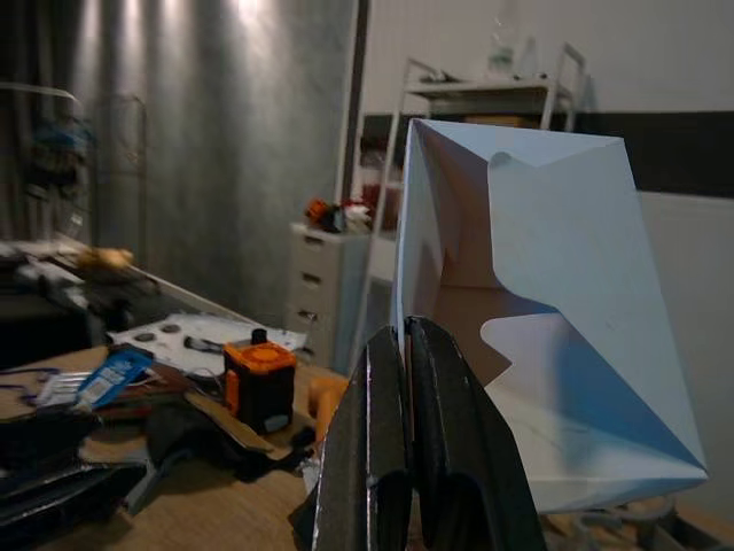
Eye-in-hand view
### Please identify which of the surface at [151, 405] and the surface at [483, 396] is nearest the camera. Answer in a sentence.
The nearer one is the surface at [483, 396].

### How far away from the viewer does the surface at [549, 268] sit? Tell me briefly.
Close to 0.131 m.

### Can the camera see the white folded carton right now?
yes

